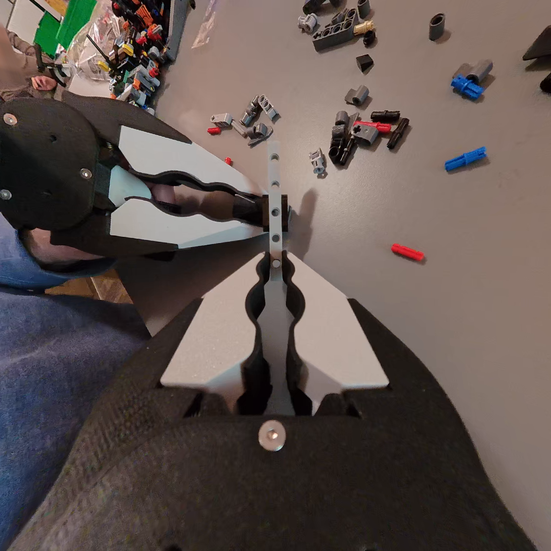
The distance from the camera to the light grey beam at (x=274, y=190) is 14.4 cm.
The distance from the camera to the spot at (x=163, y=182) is 16.1 cm.
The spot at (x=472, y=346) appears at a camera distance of 10.5 cm.
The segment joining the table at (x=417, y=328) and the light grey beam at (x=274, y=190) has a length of 11.1 cm.
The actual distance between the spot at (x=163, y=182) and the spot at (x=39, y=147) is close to 6.3 cm.
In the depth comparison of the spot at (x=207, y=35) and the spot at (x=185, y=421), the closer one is the spot at (x=185, y=421).
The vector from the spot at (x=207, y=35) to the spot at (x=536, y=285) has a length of 37.2 cm.
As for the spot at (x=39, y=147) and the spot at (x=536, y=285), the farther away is the spot at (x=39, y=147).
